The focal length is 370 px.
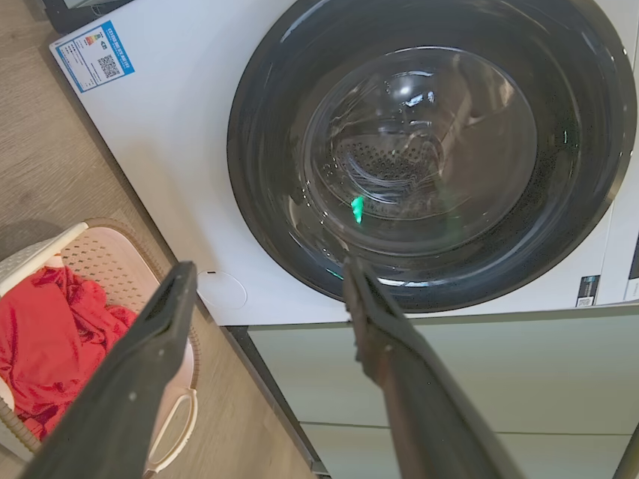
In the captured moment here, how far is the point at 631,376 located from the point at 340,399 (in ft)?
1.92

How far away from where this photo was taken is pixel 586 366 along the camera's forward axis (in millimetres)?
719

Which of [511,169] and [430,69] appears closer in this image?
[430,69]

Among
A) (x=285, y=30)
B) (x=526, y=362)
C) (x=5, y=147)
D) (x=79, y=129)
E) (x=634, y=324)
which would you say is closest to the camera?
(x=285, y=30)

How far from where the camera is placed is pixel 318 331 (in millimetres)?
781

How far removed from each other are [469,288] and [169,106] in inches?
20.17

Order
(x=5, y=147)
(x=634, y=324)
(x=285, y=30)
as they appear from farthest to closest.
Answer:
(x=634, y=324), (x=5, y=147), (x=285, y=30)

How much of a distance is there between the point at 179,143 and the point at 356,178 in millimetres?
268

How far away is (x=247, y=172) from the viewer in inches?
19.80

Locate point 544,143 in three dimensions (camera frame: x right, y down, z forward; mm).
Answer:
(266, -115, 460)

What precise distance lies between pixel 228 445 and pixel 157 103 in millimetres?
758

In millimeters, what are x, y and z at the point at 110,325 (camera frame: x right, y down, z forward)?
(-278, 116, 471)

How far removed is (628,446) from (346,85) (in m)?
1.02

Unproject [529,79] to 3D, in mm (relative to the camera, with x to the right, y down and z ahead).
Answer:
(229, -176, 417)

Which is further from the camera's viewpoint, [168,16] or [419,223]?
[419,223]

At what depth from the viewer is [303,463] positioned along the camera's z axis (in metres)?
1.25

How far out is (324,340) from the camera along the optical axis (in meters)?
0.80

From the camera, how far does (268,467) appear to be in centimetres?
102.5

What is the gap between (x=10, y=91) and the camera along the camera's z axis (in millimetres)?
442

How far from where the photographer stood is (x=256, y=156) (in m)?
0.49

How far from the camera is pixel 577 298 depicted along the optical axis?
607mm

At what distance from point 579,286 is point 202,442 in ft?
2.45

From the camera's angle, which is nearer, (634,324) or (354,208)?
(354,208)
